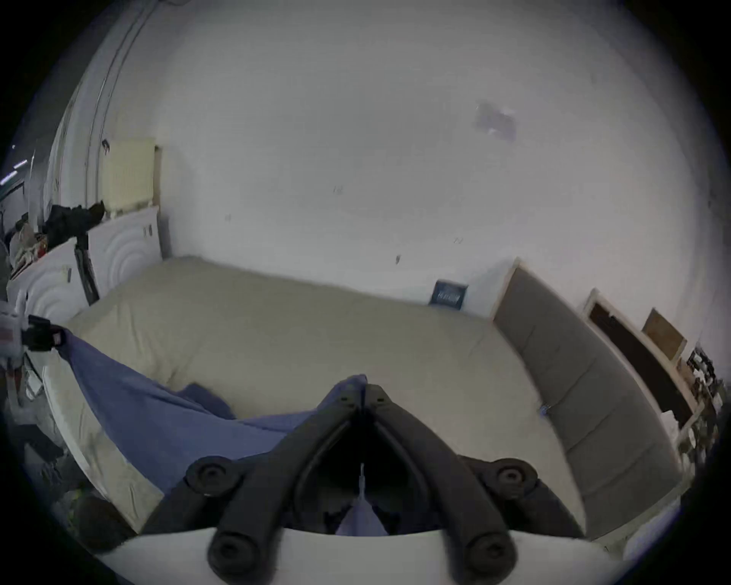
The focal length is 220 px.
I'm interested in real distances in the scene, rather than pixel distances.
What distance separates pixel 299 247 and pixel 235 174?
580mm

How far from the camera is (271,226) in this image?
1.05 m

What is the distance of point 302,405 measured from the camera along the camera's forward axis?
0.52m

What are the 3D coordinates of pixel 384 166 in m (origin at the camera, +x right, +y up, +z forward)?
(0.087, 0.588, 0.899)

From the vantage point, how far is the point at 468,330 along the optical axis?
1.07m

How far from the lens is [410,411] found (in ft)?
1.84

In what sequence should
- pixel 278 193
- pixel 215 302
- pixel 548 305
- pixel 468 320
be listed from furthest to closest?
1. pixel 468 320
2. pixel 278 193
3. pixel 215 302
4. pixel 548 305

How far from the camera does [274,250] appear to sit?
3.607 ft

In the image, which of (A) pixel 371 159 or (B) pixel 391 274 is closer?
(A) pixel 371 159

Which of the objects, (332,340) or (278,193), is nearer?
(332,340)

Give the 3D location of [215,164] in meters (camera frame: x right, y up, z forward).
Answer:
(-0.879, 0.748, 0.918)

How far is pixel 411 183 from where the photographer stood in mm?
919

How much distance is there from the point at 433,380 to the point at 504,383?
30.2 centimetres

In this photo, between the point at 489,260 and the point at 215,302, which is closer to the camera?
the point at 215,302

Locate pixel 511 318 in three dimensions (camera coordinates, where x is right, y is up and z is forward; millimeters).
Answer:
(679, -120, 861)

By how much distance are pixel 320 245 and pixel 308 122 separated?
2.131 feet

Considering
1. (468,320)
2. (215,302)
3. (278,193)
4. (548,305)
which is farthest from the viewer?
(468,320)

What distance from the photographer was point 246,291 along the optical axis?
1.02m

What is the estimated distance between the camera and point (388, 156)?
2.874ft

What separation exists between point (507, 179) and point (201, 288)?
1.69m

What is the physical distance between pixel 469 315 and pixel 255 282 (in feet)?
4.08

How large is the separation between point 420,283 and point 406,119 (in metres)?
0.83

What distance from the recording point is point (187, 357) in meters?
0.53
